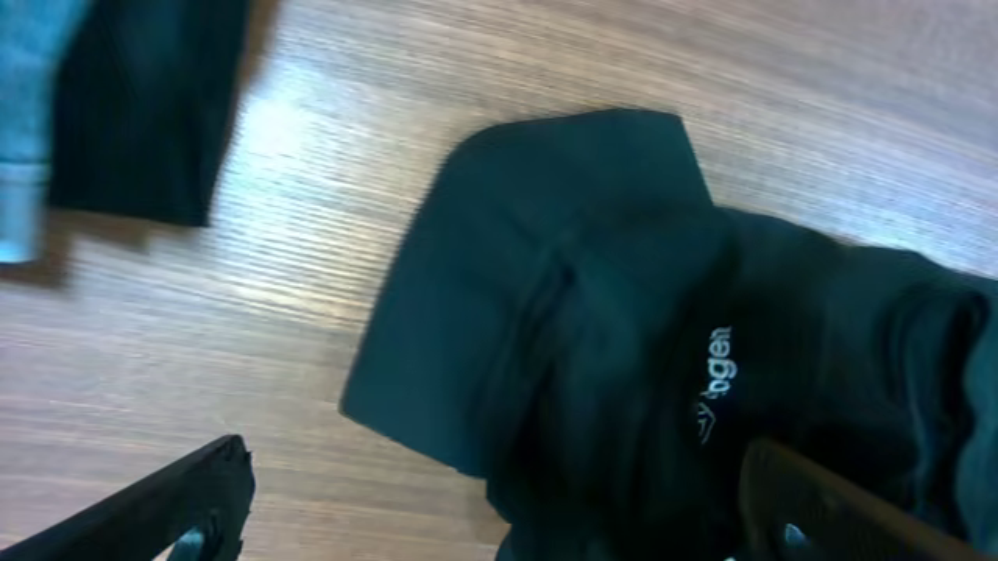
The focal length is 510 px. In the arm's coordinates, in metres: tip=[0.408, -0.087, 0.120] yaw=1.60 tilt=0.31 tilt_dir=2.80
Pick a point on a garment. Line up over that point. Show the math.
Garment: pixel (621, 326)
Where the gripper would land: (464, 310)
Gap right in the image: about 0.064 m
Gap up in the image: about -0.005 m
Image right, in the arm's axes = (cos(yaw), sin(yaw)) = (cos(1.60), sin(1.60)) = (-0.029, 1.000)
Image up, in the arm's axes = (-sin(yaw), cos(yaw)) = (-1.000, -0.029)
Move = gap right * image right + gap up * image up = 0.064 * (-0.029, 1.000) + (-0.005) * (-1.000, -0.029) = (0.003, 0.064) m
Target = tip + move = (0.408, -0.087) + (0.003, 0.064) = (0.411, -0.023) m
Distance to move = sqrt(0.003^2 + 0.064^2) = 0.064 m
Lined up before the move (within 0.02 m)? 0.064 >= 0.02, so no
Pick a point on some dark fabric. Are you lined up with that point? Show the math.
Dark fabric: pixel (147, 72)
Where the gripper would land: (464, 310)
Gap right in the image: about -0.103 m
Gap up in the image: about 0.087 m
Image right, in the arm's axes = (cos(yaw), sin(yaw)) = (cos(1.60), sin(1.60)) = (-0.029, 1.000)
Image up, in the arm's axes = (-sin(yaw), cos(yaw)) = (-1.000, -0.029)
Move = gap right * image right + gap up * image up = -0.103 * (-0.029, 1.000) + 0.087 * (-1.000, -0.029) = (-0.084, -0.106) m
Target = tip + move = (0.408, -0.087) + (-0.084, -0.106) = (0.324, -0.193) m
Distance to move = sqrt((-0.084)^2 + (-0.106)^2) = 0.135 m
Lined up (within 0.02 m)? 0.135 >= 0.02, so no
